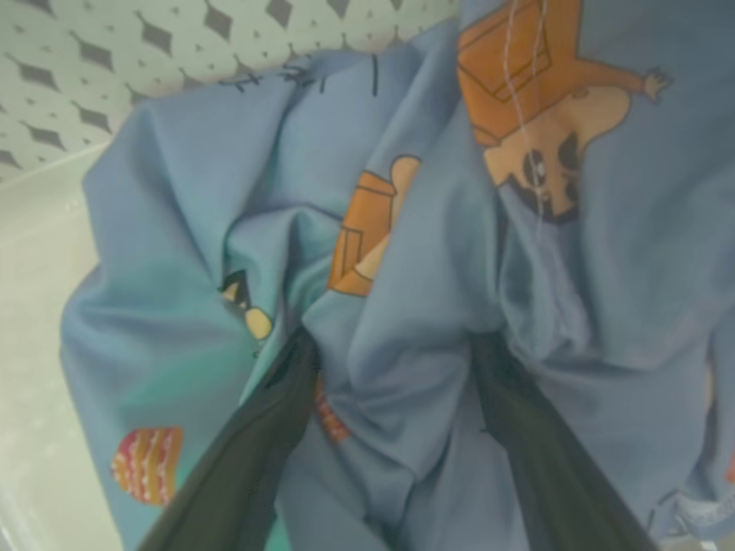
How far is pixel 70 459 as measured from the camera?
12.6 centimetres

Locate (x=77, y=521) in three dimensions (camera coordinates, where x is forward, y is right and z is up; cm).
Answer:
(12.9, -9.5, -8.1)

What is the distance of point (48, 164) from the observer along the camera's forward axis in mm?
104

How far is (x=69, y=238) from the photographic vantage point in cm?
11.3

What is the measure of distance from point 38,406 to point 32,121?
8.8cm

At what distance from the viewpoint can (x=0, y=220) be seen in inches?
4.29

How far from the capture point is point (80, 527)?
0.129 metres

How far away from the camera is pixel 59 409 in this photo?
12.4 cm

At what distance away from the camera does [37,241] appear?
0.372 feet

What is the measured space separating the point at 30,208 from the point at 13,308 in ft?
0.105

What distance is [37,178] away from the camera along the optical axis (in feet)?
0.347

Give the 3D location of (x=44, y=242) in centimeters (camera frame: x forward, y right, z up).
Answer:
(11.4, -9.3, 0.9)

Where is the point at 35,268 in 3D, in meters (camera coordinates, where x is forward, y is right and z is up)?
(0.115, -0.096, 0.002)

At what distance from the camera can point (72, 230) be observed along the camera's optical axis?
0.370ft
